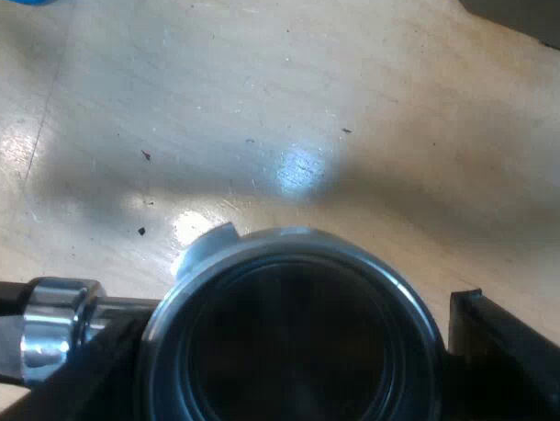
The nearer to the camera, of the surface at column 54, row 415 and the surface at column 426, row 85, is the surface at column 54, row 415.
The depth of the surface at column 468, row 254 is 0.265m.
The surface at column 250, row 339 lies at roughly 0.117m from the camera.
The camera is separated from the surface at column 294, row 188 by 0.274m.
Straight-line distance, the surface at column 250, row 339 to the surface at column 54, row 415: 0.050m.
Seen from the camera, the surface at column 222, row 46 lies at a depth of 0.270m.
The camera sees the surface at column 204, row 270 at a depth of 0.106m.
